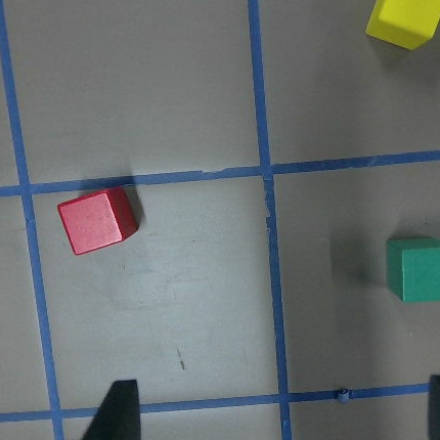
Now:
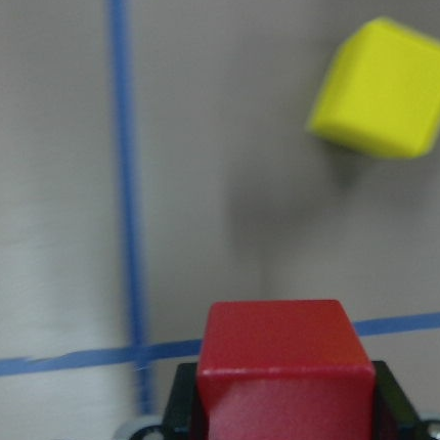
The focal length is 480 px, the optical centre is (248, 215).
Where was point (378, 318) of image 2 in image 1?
[415, 149]
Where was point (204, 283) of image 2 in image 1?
[301, 122]
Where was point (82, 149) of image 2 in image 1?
[230, 33]
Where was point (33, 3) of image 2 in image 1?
out of view
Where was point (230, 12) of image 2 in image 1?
out of view
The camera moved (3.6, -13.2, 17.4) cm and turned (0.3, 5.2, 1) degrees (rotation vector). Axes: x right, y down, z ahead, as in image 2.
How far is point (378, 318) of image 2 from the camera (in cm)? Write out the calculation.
Same point in image 1: (415, 149)
Lens distortion: small
With the camera's turn undone = (415, 149) rotated by (-0.3, -5.2, -1) degrees = (366, 151)
Parallax in y = 151 − 318 = -167 px
Pixels from centre = 151 − 215 = -64 px
Depth = (focal length × move down − pixels from centre × move ahead) / parallax = (480 × (-13.2) − (-64) × 17.4) / (-167) = (-6336 − (-1113.6)) / (-167) = -5222.4 / (-167) = 31.3 cm
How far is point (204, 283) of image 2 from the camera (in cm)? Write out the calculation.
Same point in image 1: (301, 122)
Lens distortion: small
With the camera's turn undone = (301, 122) rotated by (-0.3, -5.2, -1) degrees = (256, 125)
Parallax in y = 125 − 283 = -158 px
Pixels from centre = 125 − 215 = -90 px
Depth = (focal length × move down − pixels from centre × move ahead) / parallax = (480 × (-13.2) − (-90) × 17.4) / (-158) = (-6336 − (-1566)) / (-158) = -4770 / (-158) = 30.2 cm
